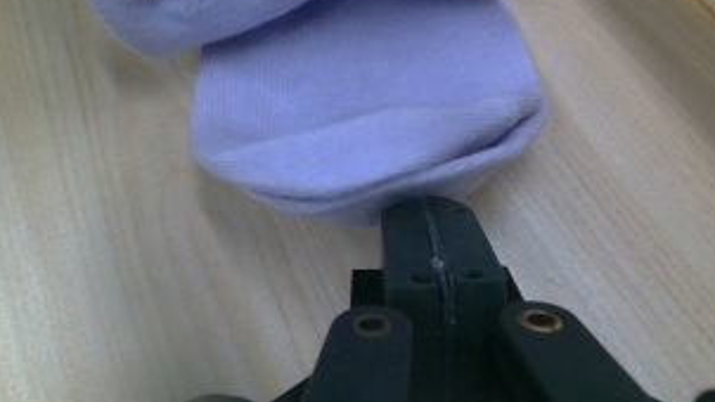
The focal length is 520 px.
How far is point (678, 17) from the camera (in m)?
0.140
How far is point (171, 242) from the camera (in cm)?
12.2
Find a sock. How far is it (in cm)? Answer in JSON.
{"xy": [370, 100], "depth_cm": 10.8}
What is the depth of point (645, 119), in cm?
12.9
